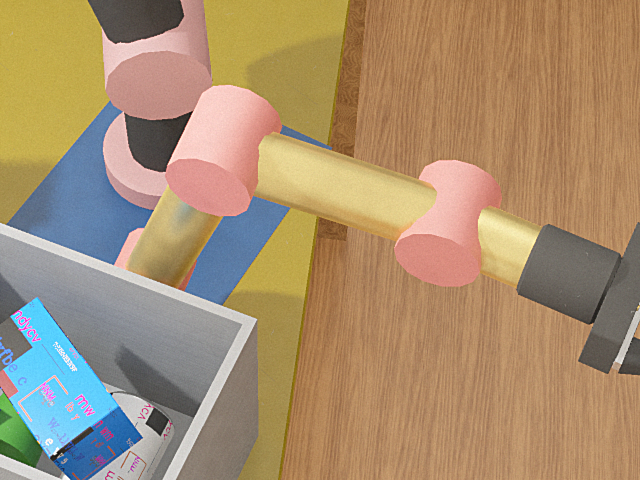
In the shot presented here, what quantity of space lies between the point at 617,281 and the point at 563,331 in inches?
55.86

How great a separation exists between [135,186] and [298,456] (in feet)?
3.160

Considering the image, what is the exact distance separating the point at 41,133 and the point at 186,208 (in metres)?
0.477

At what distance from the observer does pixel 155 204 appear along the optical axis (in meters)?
1.468

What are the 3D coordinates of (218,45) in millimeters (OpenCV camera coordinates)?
(-118, -226, 1615)

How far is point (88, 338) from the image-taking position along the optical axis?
50.98 inches

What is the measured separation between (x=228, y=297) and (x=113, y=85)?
0.833ft

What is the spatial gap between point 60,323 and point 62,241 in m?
0.182

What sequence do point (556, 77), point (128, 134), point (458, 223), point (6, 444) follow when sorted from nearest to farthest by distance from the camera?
point (458, 223)
point (6, 444)
point (128, 134)
point (556, 77)

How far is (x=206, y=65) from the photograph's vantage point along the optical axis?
131.5cm

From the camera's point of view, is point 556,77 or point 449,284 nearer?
point 449,284

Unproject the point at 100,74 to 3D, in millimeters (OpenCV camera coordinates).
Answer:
(-250, -189, 1585)

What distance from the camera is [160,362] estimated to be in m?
1.275

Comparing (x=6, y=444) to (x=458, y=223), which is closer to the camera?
(x=458, y=223)

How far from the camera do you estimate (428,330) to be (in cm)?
245.3

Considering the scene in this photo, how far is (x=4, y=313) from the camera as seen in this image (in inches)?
52.17

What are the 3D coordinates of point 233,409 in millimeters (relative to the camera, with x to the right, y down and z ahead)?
(-74, 145, 1189)

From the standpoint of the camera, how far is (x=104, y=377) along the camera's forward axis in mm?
1352

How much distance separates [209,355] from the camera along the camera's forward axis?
1224 mm

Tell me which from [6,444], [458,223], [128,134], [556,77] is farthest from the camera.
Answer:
[556,77]

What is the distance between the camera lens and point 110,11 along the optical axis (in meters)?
1.261

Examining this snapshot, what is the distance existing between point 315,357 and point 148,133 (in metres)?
1.062
